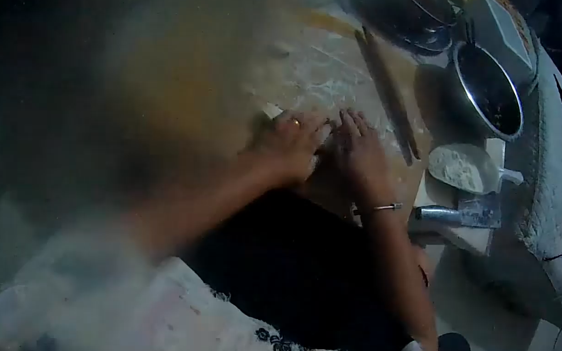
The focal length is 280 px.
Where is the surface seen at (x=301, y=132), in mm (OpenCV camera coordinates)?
(30, -62, 403)

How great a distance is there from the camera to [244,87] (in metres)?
0.441

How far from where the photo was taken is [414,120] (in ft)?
1.622

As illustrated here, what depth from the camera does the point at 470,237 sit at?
49.3 centimetres

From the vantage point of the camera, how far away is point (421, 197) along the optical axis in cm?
47.4

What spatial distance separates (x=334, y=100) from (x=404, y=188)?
19.4cm

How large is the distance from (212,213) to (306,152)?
159 millimetres

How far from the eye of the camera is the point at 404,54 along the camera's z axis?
0.563 meters

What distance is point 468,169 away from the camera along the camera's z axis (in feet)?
1.620

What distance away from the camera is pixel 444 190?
0.495 m

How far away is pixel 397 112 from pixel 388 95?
1.45 inches

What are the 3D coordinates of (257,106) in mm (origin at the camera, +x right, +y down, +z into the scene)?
(-35, -109, 432)

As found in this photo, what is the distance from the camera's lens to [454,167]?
0.488 metres

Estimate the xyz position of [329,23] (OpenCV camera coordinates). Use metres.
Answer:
(0.103, -0.316, 0.519)

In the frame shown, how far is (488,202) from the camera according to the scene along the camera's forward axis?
1.707 ft
